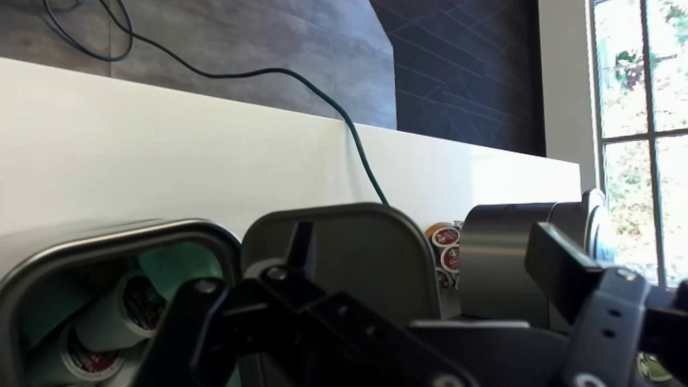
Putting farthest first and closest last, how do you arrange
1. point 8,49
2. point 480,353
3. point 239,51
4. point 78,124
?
point 239,51 → point 8,49 → point 78,124 → point 480,353

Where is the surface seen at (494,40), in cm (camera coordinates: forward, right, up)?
(301.2, 112.7, 118.4)

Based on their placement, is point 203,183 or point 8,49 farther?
point 8,49

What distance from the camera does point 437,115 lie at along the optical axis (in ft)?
7.905

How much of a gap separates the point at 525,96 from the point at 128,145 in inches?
140.30

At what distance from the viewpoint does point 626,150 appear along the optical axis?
2.998 m

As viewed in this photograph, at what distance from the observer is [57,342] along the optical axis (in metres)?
0.261

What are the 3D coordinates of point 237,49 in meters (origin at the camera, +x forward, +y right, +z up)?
(1.456, -0.403, 0.539)

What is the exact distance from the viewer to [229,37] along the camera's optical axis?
4.714 feet

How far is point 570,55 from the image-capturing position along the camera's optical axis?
10.529ft

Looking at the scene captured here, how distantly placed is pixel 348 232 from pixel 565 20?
12.486 ft

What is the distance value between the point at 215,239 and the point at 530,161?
1086 millimetres

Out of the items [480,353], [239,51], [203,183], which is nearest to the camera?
[480,353]

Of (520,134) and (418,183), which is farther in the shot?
(520,134)

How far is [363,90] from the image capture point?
6.381ft

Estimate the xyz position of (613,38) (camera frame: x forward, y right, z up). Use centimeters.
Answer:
(303.6, 204.8, 120.5)

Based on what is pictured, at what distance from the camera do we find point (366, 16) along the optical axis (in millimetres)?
1988

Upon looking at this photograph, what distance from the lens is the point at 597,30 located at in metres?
3.110

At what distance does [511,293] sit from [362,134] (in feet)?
1.100

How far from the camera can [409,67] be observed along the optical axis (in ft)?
7.303

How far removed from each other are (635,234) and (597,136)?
79.7cm

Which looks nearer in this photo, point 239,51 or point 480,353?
point 480,353

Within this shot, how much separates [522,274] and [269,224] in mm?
279
